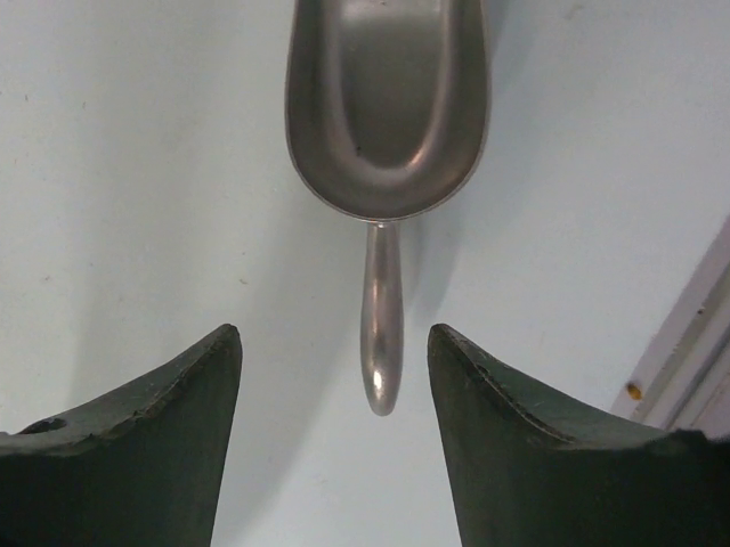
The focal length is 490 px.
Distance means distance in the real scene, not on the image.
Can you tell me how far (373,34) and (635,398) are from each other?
9.11 inches

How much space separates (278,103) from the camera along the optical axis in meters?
0.231

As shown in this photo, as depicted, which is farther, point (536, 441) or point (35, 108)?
point (35, 108)

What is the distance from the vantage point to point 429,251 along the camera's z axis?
25.1 cm

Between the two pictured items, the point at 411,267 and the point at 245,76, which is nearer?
the point at 245,76

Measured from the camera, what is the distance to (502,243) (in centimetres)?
24.8

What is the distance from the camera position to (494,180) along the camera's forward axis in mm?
238

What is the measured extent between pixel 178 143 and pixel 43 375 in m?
0.172

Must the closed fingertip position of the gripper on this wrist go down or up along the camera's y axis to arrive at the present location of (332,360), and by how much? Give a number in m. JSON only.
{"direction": "down", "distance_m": 0.031}

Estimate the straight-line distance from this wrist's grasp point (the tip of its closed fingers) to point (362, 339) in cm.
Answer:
8.0

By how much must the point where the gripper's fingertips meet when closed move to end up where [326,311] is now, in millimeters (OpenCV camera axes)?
(-11, 2, 115)

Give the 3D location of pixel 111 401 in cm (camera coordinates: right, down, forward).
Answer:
(-4.6, 2.3, 8.6)

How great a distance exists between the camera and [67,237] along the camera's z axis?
0.258 meters

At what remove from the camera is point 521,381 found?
3.85 inches

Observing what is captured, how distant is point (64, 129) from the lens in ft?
0.784

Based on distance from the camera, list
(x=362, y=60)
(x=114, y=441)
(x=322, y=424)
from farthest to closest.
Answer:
(x=322, y=424), (x=362, y=60), (x=114, y=441)

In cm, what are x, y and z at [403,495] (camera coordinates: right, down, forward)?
(2.3, 13.5, 30.1)

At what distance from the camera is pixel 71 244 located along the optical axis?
10.20 inches

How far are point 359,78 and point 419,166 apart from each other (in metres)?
0.048

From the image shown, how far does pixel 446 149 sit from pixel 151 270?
0.167 m

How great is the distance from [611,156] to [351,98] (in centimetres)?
12.3

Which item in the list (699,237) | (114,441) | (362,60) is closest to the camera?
(114,441)

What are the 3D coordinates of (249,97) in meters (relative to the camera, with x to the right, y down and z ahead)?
(-0.056, -0.084, 0.231)

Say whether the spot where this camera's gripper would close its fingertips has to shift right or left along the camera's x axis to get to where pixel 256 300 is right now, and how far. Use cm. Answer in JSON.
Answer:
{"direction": "left", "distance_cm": 4.9}

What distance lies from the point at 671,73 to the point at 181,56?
220mm

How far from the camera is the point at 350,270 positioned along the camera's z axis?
0.841 ft

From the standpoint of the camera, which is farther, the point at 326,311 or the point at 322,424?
the point at 322,424
